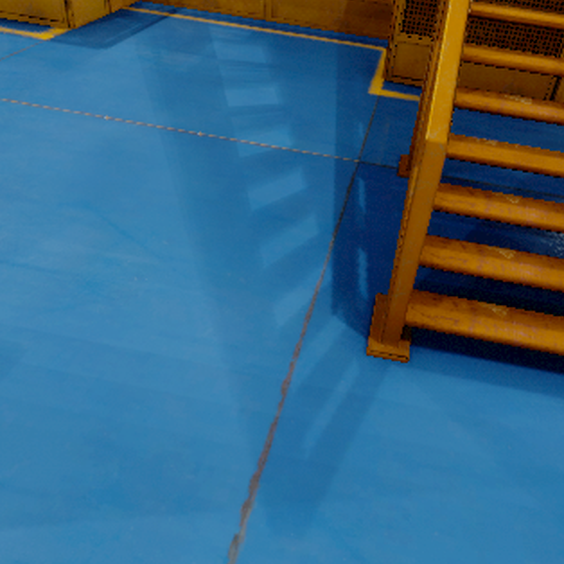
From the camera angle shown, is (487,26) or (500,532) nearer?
(500,532)

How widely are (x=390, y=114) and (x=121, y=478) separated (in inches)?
194

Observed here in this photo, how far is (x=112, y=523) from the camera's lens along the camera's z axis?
2230mm

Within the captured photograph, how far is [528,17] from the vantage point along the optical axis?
146 inches

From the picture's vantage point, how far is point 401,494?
93.6 inches

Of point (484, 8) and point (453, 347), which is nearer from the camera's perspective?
point (453, 347)

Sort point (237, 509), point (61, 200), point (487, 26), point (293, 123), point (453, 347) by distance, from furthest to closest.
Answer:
point (487, 26) > point (293, 123) > point (61, 200) > point (453, 347) > point (237, 509)

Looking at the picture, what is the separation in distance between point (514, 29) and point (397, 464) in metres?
5.77

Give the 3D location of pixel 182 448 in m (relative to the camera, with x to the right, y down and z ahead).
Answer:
(-0.43, 0.74, 2.53)

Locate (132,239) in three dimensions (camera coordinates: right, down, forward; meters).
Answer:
(-0.96, -0.26, 3.87)

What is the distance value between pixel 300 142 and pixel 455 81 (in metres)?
2.92

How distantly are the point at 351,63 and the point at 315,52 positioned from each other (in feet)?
1.85

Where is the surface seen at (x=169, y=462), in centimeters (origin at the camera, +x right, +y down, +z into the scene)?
(-48, 78, 247)

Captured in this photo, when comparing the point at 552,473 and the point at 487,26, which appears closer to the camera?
the point at 552,473

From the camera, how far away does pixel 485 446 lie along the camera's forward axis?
2.61m

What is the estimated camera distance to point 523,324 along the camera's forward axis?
3057mm

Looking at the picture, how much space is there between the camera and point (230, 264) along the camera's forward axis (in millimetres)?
3702

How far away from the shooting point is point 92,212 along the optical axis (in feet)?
13.5

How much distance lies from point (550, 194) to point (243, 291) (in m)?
3.01

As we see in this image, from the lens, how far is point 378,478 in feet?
8.00

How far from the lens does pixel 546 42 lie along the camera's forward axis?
644 cm

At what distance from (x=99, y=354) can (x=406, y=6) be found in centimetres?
569

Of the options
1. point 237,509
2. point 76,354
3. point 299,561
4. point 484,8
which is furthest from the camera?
point 484,8
